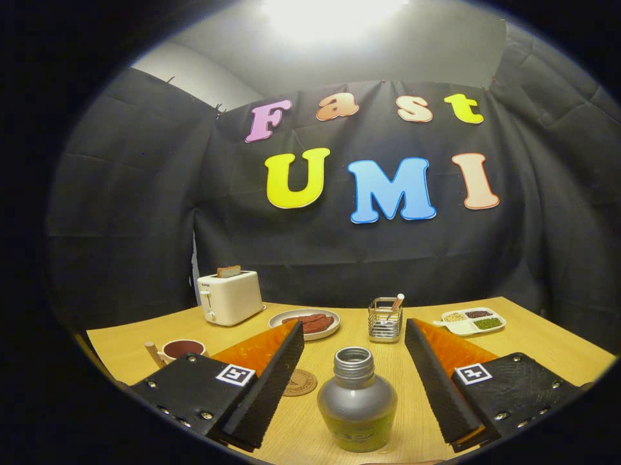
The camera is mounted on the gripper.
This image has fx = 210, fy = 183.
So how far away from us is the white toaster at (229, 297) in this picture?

55.3 centimetres.

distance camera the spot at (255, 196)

95.3 centimetres.

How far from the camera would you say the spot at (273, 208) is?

90.6 centimetres.

